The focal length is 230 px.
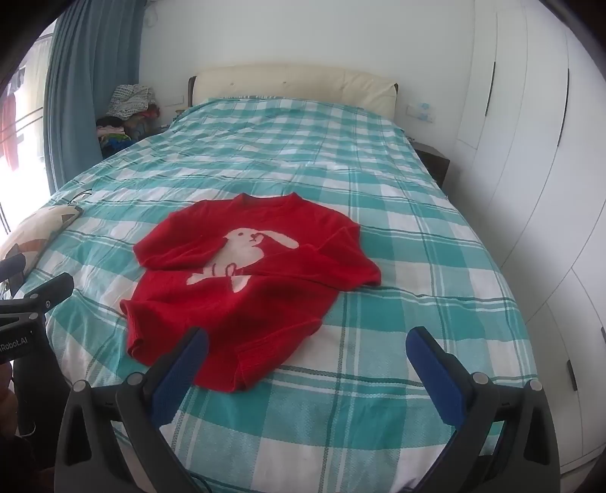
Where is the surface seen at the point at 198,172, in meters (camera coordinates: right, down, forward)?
(-0.375, -0.307, 0.710)

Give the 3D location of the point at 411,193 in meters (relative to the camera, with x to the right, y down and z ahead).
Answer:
(0.339, -0.215, 0.672)

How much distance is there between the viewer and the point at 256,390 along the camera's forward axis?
0.820ft

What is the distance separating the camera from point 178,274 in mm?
356

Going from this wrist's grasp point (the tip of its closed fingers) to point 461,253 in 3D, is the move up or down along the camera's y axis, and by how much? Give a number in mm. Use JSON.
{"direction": "up", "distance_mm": 52}

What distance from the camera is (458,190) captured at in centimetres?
159.7

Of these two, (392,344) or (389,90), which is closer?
(392,344)

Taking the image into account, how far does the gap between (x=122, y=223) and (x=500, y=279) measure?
0.95 m

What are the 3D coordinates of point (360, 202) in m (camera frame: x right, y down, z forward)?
(0.146, -0.155, 0.599)

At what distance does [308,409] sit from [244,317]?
0.14 m

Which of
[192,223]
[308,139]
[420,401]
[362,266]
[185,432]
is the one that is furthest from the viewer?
[308,139]

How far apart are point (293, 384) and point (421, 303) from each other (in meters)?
0.26

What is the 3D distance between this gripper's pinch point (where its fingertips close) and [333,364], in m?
0.19

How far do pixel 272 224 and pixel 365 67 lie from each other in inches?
69.14

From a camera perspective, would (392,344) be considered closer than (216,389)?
No

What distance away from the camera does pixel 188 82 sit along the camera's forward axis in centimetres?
150.1

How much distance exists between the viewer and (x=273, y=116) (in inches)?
52.22

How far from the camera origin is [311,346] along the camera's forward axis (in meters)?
0.30

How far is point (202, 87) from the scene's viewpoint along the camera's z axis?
142.8 cm

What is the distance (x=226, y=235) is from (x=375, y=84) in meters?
1.65

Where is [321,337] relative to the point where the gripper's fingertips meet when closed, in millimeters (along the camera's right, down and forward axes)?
(21, 70, 184)

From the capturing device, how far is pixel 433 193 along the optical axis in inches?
27.57

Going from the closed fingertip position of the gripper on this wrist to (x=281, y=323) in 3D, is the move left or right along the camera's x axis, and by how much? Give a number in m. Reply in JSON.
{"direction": "left", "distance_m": 0.034}

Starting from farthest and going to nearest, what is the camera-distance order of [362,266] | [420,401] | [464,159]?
[464,159], [362,266], [420,401]

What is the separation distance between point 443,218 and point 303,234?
39.9cm

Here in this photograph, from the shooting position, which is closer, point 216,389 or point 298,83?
point 216,389

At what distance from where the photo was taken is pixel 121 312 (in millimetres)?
295
